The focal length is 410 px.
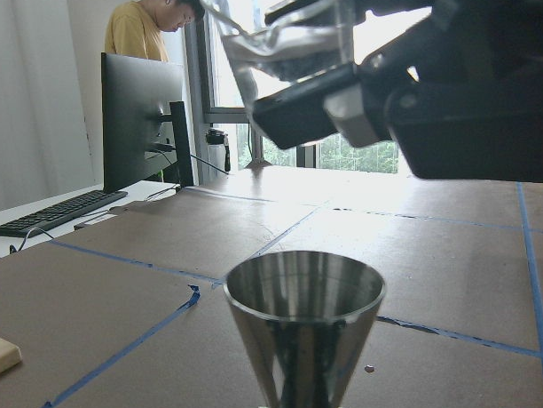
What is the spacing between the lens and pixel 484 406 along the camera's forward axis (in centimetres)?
35.1

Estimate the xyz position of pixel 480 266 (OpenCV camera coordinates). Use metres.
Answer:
(0.314, 0.093, 0.618)

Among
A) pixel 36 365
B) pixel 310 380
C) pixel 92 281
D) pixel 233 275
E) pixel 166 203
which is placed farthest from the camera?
pixel 166 203

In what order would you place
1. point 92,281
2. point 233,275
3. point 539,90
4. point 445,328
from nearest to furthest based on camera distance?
point 539,90 → point 233,275 → point 445,328 → point 92,281

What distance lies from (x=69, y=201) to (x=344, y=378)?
1.38 m

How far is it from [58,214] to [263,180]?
623 mm

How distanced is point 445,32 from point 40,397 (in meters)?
0.44

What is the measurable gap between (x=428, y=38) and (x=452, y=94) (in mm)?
20

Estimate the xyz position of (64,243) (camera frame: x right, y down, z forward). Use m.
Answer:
(-0.385, 0.073, 0.765)

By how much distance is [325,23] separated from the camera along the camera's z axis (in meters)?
0.16

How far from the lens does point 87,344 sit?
46.0 centimetres

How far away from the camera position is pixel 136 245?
746 millimetres

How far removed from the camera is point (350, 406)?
35.8 centimetres

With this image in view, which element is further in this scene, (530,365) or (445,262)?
(445,262)

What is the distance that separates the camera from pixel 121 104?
97.8 cm

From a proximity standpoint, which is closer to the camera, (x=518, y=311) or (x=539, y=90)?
(x=539, y=90)

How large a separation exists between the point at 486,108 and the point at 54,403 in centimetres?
41.9

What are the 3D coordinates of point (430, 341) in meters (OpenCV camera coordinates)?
(0.172, 0.148, 0.443)

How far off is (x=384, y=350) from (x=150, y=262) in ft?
1.31

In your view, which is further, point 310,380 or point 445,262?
point 445,262

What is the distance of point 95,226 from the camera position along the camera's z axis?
33.62 inches

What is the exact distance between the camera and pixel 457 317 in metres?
0.48

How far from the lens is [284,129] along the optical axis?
16.6 cm
